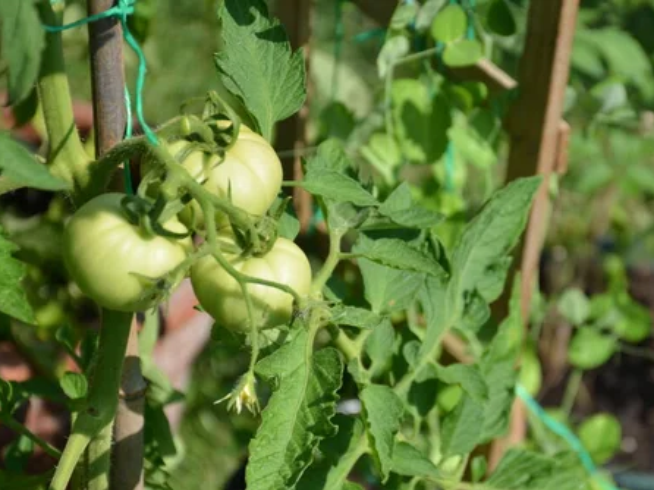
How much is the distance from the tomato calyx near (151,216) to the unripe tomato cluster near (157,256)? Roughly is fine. 2 cm
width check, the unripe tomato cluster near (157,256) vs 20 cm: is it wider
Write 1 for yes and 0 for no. 0
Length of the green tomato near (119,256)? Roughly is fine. 6 cm
